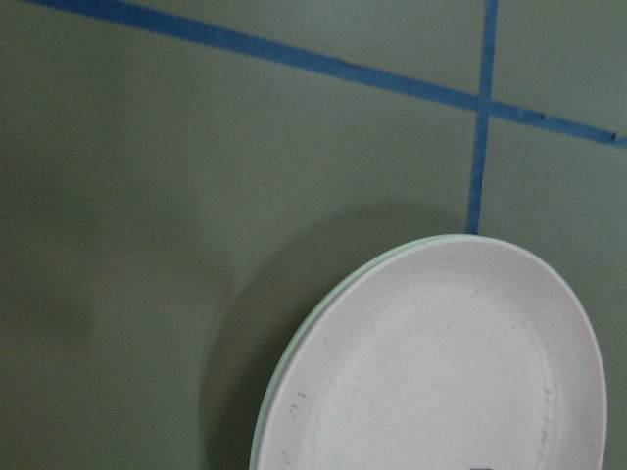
**Can you tell how far the spot at [177, 186] is from the camera? No need to be exact.**
21 centimeters.

**Figure out whether the spot at [316, 175] or the spot at [100, 317] is nearer the camera.**
The spot at [100, 317].

**Tell me how far into the scene the spot at [275, 162] sits, measured from the camera. No need to be exact.**
23 centimeters.

**how far is it the spot at [605, 101] to the spot at [316, 175]
No need to be exact.**
23 centimeters.

**Depth estimate for the spot at [519, 189], please. No need to be exact.**
30 centimeters.

